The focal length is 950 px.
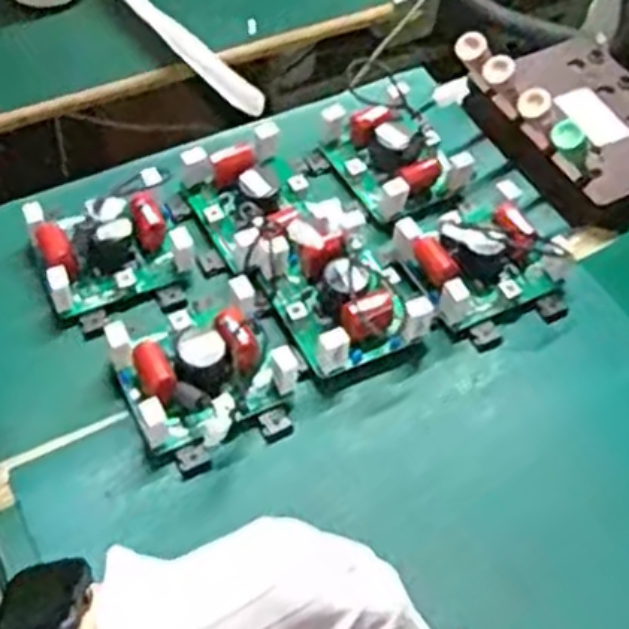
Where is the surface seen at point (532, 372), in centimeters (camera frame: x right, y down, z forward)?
(12.3, 3.1, 56.2)

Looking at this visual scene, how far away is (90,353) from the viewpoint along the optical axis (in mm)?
544

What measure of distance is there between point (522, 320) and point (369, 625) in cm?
23.5

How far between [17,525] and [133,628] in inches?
4.17

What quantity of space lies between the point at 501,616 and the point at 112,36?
0.496m

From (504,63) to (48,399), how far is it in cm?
34.1

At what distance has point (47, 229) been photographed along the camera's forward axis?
557 millimetres

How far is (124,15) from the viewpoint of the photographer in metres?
0.728

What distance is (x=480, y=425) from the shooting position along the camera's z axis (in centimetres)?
53.9

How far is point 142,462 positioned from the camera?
1.660 ft

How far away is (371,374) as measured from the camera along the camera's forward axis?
0.552 metres

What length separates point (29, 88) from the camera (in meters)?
0.695

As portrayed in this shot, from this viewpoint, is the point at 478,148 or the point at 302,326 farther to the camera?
the point at 478,148

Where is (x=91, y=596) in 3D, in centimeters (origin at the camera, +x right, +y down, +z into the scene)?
(-9.7, 12.0, 42.8)

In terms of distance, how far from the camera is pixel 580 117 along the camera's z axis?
2.173 ft

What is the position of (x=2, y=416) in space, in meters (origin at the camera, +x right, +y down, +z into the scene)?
(-0.171, 0.054, 0.522)

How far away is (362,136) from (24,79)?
0.266 m

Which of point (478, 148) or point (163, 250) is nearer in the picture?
point (163, 250)

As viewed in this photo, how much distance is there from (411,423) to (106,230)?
0.673ft

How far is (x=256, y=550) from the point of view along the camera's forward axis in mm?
440
